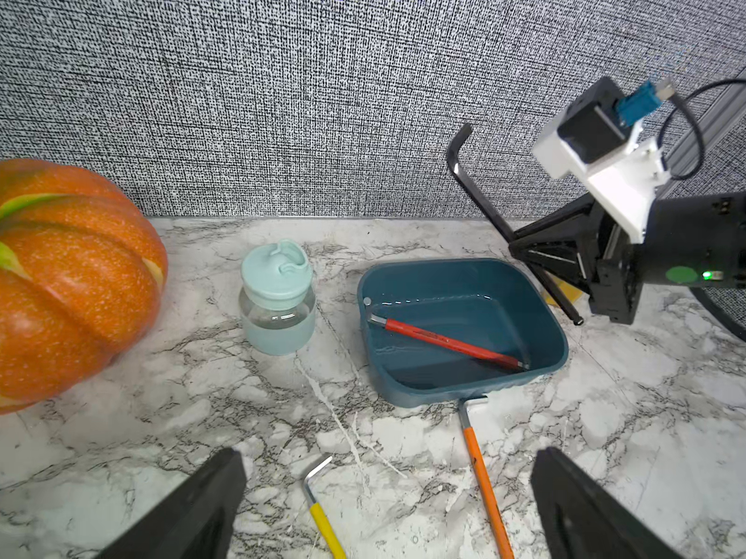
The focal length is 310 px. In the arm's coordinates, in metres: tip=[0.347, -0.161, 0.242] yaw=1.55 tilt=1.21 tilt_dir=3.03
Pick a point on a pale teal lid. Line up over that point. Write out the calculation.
Pale teal lid: at (275, 264)
Going straight down, the gripper lands at: (326, 540)
Error right in the image: about -0.076 m
Error up in the image: about 0.184 m
Image right, in the arm's axes = (cos(yaw), sin(yaw)) = (cos(1.55), sin(1.55)) = (0.021, 1.000)
Image up, in the arm's axes = (-sin(yaw), cos(yaw)) = (-1.000, 0.021)
Move = error right * image right + error up * image up = -0.076 * (0.021, 1.000) + 0.184 * (-1.000, 0.021) = (-0.186, -0.072) m
New position = tip + move = (0.347, -0.161) + (-0.186, -0.072) = (0.161, -0.233) m
Distance to move = sqrt((-0.186)^2 + (-0.072)^2) = 0.199 m
Lined up already (within 0.02 m)? 0.199 >= 0.02, so no
